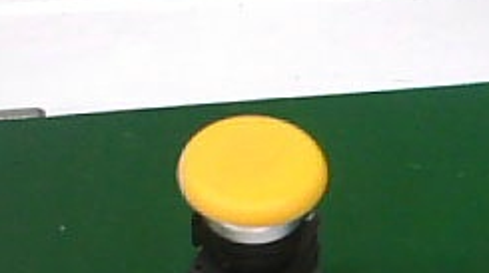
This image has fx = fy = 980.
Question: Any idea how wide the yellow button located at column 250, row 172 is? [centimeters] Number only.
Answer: 3.7

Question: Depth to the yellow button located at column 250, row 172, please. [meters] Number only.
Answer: 0.245

